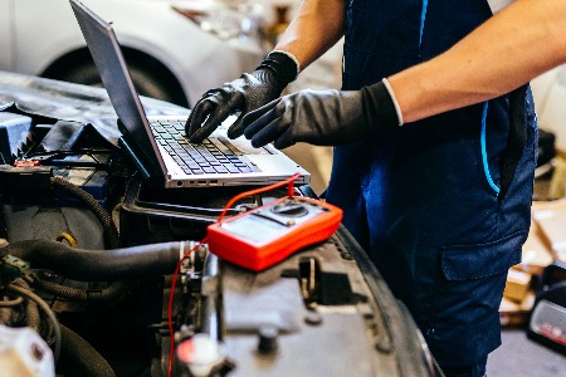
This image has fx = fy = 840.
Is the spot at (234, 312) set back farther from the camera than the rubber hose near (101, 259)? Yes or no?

No.

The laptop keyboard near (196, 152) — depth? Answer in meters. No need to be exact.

~1.33 meters.

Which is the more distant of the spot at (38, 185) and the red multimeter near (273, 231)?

The spot at (38, 185).

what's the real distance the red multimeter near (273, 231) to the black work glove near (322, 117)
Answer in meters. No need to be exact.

~0.26 meters.

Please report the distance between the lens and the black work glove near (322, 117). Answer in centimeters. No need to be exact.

~121 centimeters.

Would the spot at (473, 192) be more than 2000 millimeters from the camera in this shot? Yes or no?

No.

